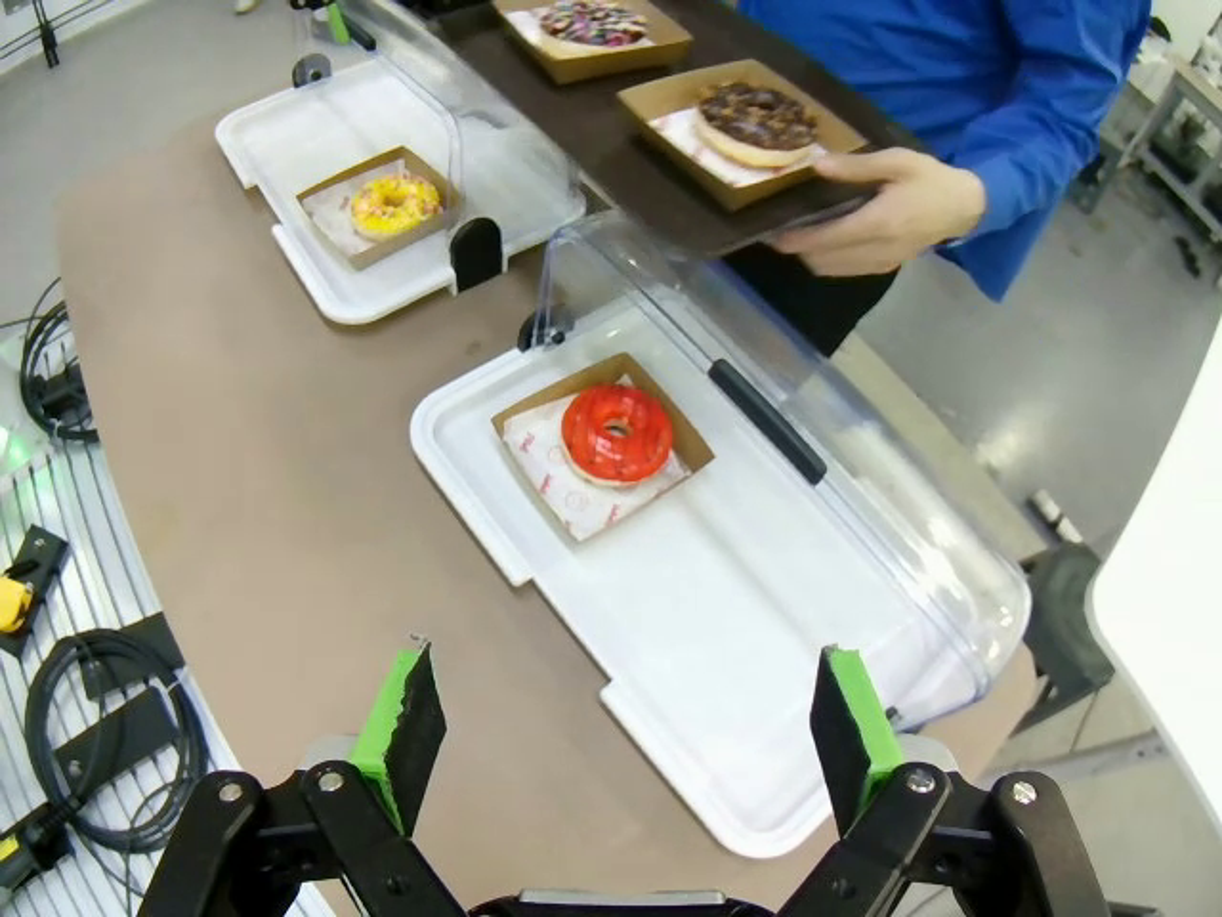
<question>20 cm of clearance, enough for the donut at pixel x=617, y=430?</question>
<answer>yes</answer>
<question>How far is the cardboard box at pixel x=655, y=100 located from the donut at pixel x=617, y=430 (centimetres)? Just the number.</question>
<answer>26.4</answer>
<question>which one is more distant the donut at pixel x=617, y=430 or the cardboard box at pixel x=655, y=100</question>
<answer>donut</answer>
